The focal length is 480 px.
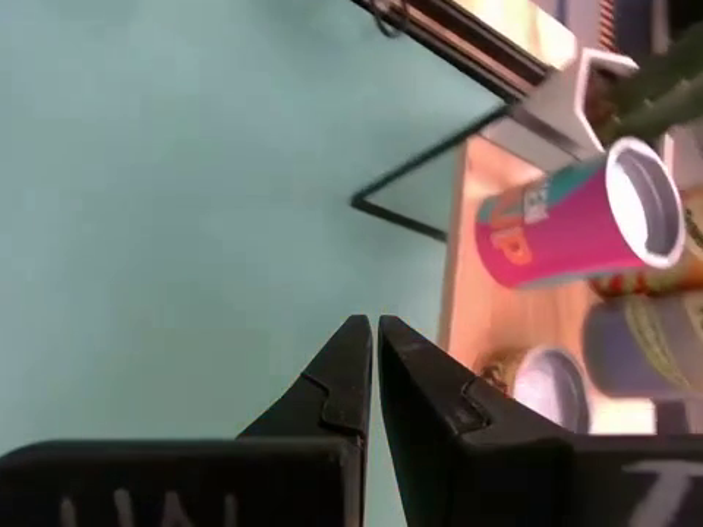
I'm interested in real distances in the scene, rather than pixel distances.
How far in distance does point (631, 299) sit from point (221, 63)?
0.352 meters

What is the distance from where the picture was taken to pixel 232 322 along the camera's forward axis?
1.147 ft

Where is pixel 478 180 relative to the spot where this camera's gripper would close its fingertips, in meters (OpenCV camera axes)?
(0.072, -0.069, 0.190)

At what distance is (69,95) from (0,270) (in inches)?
5.02

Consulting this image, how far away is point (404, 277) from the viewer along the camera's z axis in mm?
439

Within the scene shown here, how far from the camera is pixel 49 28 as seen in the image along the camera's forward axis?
0.322 metres

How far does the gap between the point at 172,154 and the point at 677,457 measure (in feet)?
1.196

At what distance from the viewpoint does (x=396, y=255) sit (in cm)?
43.9

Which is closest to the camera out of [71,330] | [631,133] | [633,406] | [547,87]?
[71,330]

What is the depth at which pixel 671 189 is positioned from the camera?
25.0 centimetres

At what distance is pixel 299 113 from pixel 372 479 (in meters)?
0.312

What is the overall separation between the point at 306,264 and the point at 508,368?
0.192m

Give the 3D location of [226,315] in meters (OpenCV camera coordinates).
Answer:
(-0.092, 0.038, 0.349)

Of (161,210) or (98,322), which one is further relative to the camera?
(161,210)

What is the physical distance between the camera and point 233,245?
14.24 inches

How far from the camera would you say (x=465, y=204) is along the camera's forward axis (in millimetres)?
291

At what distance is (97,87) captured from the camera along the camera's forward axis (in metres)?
0.332

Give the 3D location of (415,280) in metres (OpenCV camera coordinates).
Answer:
(0.058, 0.015, 0.444)

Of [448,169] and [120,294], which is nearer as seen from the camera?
[120,294]

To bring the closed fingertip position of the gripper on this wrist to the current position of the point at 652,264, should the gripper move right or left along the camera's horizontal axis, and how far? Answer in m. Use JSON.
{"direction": "right", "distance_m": 0.133}

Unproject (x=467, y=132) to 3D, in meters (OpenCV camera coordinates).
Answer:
(0.074, -0.084, 0.307)

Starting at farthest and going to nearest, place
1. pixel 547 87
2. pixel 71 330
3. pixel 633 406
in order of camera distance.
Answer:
1. pixel 547 87
2. pixel 633 406
3. pixel 71 330

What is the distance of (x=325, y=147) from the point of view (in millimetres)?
422

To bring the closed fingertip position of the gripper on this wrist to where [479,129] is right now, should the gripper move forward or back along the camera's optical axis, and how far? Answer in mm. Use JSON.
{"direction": "forward", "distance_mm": 191}

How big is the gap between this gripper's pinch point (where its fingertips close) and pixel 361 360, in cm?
2.9

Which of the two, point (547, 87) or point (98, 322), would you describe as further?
point (547, 87)

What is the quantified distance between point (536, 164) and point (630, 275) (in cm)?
9.5
